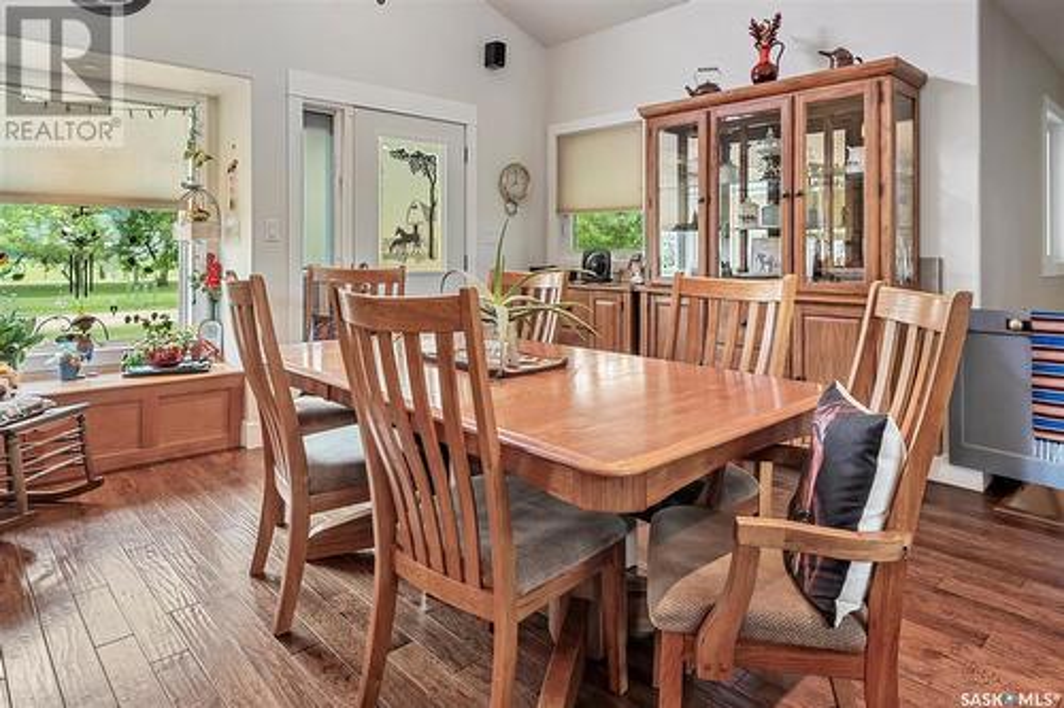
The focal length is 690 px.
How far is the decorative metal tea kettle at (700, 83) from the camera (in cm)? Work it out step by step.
Endpoints: (684, 86), (721, 86)
Actual span ≈ 22.1 cm
Span in the image = 721 - 684 = 37 px
Distance = focal length × actual span / span in the image = 690 × 22.1 / 37 = 412.1 cm
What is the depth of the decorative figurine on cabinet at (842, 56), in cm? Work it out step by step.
Endpoints: (817, 51), (862, 62)
Actual span ≈ 23.1 cm
Span in the image = √((862 - 817)² + (62 - 51)²) = 46 px
Distance = focal length × actual span / span in the image = 690 × 23.1 / 46 = 346.5 cm
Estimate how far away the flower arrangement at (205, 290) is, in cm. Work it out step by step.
Endpoints: (210, 252), (203, 319)
Actual span ≈ 40.5 cm
Span in the image = √((210 - 203)² + (319 - 252)²) = 67 px
Distance = focal length × actual span / span in the image = 690 × 40.5 / 67 = 417.1 cm
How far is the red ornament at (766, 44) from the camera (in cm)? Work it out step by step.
Endpoints: (765, 18), (768, 82)
Actual span ≈ 34.1 cm
Span in the image = √((768 - 765)² + (82 - 18)²) = 64 px
Distance = focal length × actual span / span in the image = 690 × 34.1 / 64 = 367.6 cm
